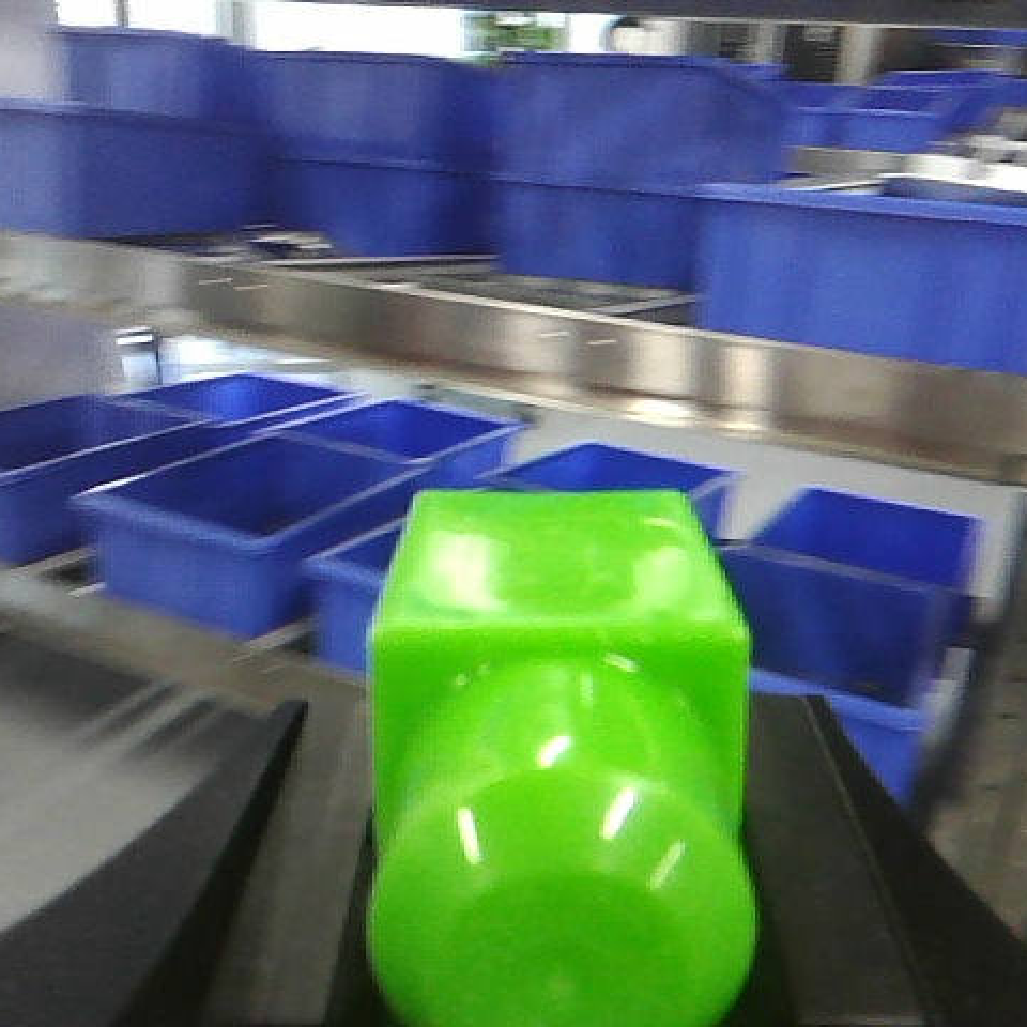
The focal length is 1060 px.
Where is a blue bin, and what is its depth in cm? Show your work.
Pixel: (884, 277)
Endpoints: (888, 356), (901, 198)
Size in the image = sqrt((901 - 888)**2 + (356 - 198)**2) = 159 px
Actual size ~ 15.6 cm
Depth = focal length * actual size / size in the image = 1060 * 15.6 / 159 = 104.0 cm
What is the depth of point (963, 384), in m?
0.984
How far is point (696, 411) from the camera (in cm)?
104.1
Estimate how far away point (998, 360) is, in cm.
101.9
